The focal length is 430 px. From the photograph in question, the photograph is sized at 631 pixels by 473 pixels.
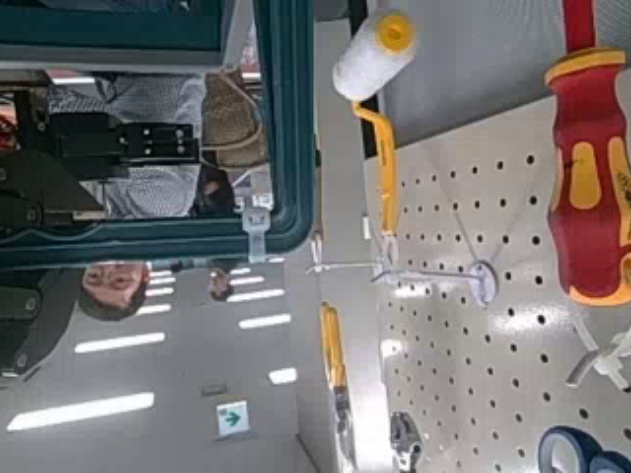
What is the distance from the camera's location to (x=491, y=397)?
38.3 centimetres

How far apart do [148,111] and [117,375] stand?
2528 millimetres

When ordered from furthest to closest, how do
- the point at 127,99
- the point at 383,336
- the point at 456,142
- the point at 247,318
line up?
the point at 247,318 > the point at 127,99 > the point at 383,336 > the point at 456,142

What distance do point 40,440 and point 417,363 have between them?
3.121 metres

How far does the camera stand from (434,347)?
18.02 inches

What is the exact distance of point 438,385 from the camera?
0.461 meters

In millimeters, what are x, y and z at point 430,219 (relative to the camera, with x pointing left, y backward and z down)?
(-114, -440, -17)

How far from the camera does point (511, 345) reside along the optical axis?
355mm

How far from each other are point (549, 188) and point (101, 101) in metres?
0.936

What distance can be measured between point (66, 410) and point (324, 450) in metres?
1.790

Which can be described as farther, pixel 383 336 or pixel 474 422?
pixel 383 336

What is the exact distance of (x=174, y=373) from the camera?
10.133 feet

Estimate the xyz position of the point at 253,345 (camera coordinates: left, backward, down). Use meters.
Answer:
(0.494, -3.321, 0.862)

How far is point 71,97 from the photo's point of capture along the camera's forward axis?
2.798ft

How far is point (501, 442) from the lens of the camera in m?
0.378

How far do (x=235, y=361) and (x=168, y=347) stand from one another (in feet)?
1.746

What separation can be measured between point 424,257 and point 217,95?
1.336 m

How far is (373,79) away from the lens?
326mm

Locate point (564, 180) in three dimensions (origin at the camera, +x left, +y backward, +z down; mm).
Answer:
(-99, -181, -23)

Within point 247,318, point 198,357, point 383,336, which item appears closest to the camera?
point 383,336

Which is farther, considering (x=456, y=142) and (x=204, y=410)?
(x=204, y=410)

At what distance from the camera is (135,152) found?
0.300 meters

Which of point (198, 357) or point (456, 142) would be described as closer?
point (456, 142)
